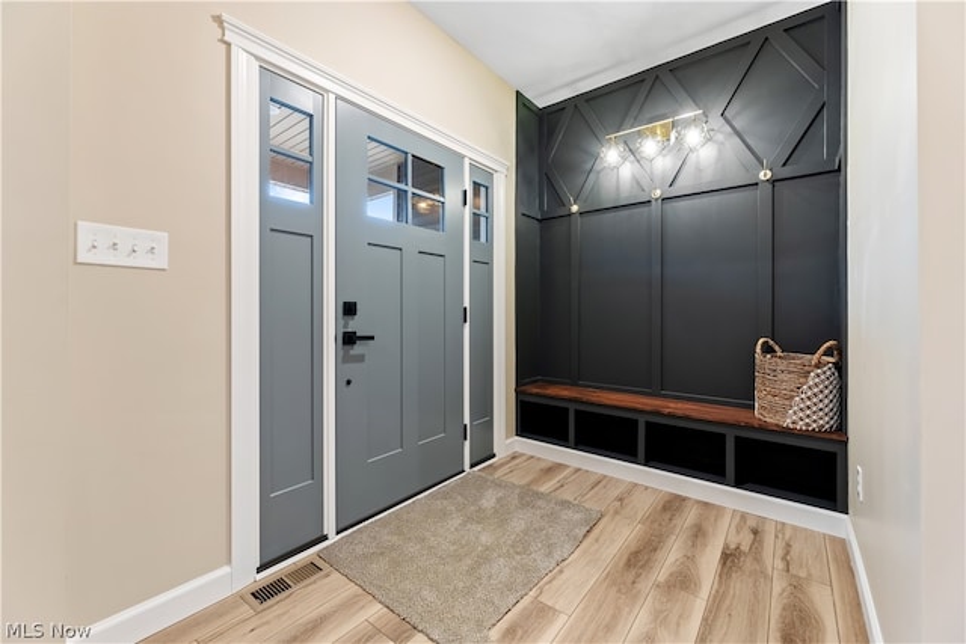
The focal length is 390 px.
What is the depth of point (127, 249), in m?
1.293
